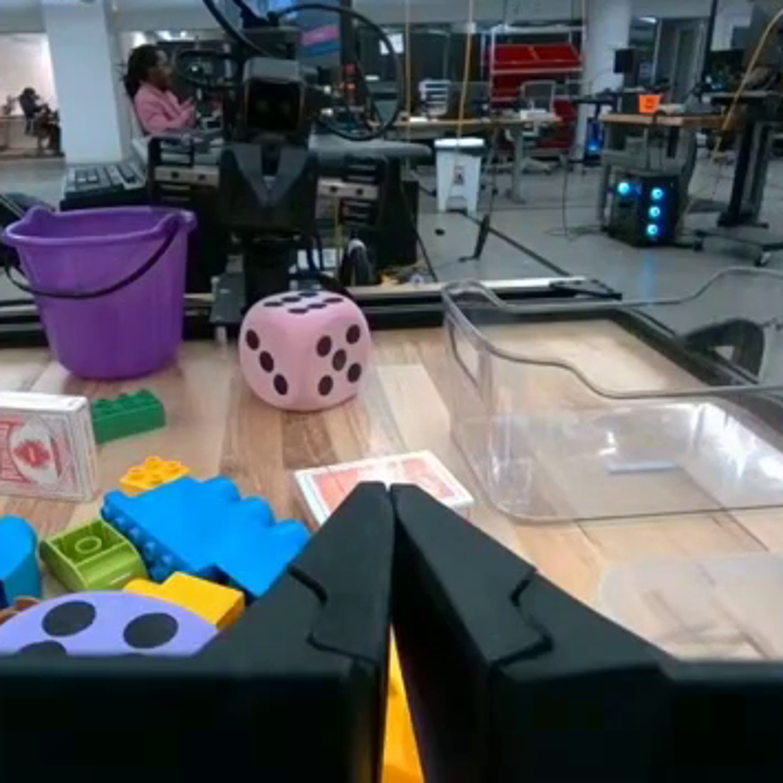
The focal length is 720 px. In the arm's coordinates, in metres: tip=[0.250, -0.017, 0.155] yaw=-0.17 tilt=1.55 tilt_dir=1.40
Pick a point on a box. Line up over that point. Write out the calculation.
Box: pixel (25, 444)
Where the gripper would land: below the picture
Gap right in the picture ≈ -0.202 m
Gap up in the picture ≈ 0.310 m
Picture right, in the arm's axes = (cos(yaw), sin(yaw)) = (cos(-0.17), sin(-0.17)) = (0.986, -0.169)
Picture up, in the arm's axes = (-sin(yaw), cos(yaw)) = (0.169, 0.986)
Move = gap right × picture right + gap up × picture up = -0.202 × (0.986, -0.169) + 0.310 × (0.169, 0.986) = (-0.147, 0.340) m
Goal = tip + move = (0.250, -0.017) + (-0.147, 0.340) = (0.103, 0.323) m
Length of the move = √((-0.147)² + 0.340²) = 0.370 m
Lined up already (within 0.02 m)? 0.370 ≥ 0.02, so no
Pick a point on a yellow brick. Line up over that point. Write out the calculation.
Yellow brick: pixel (212, 598)
Where the gripper would land: below the picture
Gap right in the picture ≈ -0.064 m
Gap up in the picture ≈ 0.168 m
Picture right, in the arm's axes = (cos(yaw), sin(yaw)) = (cos(-0.17), sin(-0.17)) = (0.986, -0.169)
Picture up, in the arm's axes = (-sin(yaw), cos(yaw)) = (0.169, 0.986)
Move = gap right × picture right + gap up × picture up = -0.064 × (0.986, -0.169) + 0.168 × (0.169, 0.986) = (-0.035, 0.176) m
Goal = tip + move = (0.250, -0.017) + (-0.035, 0.176) = (0.215, 0.159) m
Length of the move = √((-0.035)² + 0.176²) = 0.179 m
Lined up already (within 0.02 m)? 0.179 ≥ 0.02, so no
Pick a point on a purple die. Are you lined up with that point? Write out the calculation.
Purple die: pixel (84, 625)
Where the gripper would land: below the picture
Gap right in the picture ≈ -0.091 m
Gap up in the picture ≈ 0.092 m
Picture right, in the arm's axes = (cos(yaw), sin(yaw)) = (cos(-0.17), sin(-0.17)) = (0.986, -0.169)
Picture up, in the arm's axes = (-sin(yaw), cos(yaw)) = (0.169, 0.986)
Move = gap right × picture right + gap up × picture up = -0.091 × (0.986, -0.169) + 0.092 × (0.169, 0.986) = (-0.074, 0.106) m
Goal = tip + move = (0.250, -0.017) + (-0.074, 0.106) = (0.176, 0.089) m
Length of the move = √((-0.074)² + 0.106²) = 0.129 m
Lined up (within 0.02 m)? 0.129 ≥ 0.02, so no
